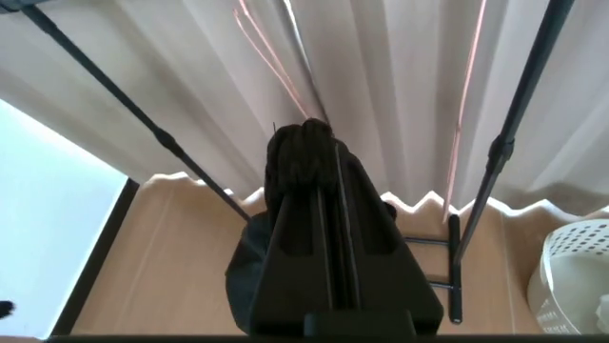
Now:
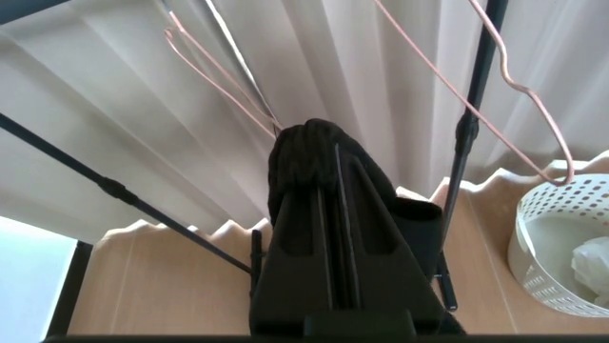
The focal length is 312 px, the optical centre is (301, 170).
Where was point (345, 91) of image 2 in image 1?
[393, 89]
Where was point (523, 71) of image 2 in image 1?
[589, 102]
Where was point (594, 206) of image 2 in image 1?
out of view
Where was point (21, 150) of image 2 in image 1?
[97, 90]
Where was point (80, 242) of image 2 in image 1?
[130, 179]
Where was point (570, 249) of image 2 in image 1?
[599, 295]
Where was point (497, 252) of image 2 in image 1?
[517, 280]
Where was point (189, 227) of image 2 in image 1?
[225, 189]
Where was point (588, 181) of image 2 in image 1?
out of view
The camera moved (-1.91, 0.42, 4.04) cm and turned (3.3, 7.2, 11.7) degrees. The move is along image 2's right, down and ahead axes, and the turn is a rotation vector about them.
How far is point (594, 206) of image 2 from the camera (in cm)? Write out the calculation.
In image 1: out of view, so can't triangulate
Depth by eye ≈ 98.5 cm
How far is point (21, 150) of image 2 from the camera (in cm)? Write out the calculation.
In image 1: (97, 90)
Lens distortion: small
Without the rotation = (97, 90) rotated by (-3.3, -7.2, -11.7) degrees = (27, 153)
Shift in x = 27 - 21 = 6 px, too small to triangulate
Depth by eye ≈ 91.4 cm
